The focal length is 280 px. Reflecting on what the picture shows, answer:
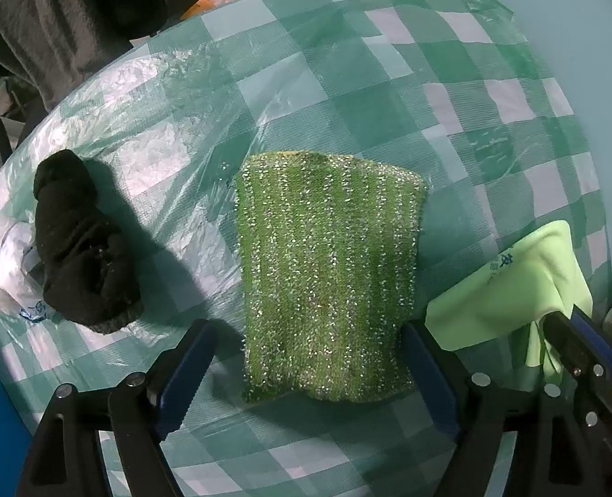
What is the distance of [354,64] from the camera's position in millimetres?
115

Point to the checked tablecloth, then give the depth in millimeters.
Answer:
(354, 91), 115 millimeters

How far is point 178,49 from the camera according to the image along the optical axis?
0.110 metres

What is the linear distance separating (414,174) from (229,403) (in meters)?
0.140

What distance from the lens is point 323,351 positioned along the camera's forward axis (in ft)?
0.350

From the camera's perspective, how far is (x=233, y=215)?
0.115 meters

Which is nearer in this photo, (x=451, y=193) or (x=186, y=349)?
(x=186, y=349)

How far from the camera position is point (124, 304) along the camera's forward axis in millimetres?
81

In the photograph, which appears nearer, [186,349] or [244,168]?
[186,349]

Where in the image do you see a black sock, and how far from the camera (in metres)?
(77,245), 0.081 metres

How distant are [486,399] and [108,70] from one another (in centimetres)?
22.9

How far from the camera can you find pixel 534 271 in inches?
4.11

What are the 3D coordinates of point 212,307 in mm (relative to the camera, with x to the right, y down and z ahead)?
(-41, 26, 117)

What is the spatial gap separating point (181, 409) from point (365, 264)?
3.38 inches

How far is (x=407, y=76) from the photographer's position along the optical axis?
11.6cm

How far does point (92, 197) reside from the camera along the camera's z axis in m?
0.103

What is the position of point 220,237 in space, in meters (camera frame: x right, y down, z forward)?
(-0.037, -0.005, 0.116)

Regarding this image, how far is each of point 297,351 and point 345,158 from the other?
8.2 cm
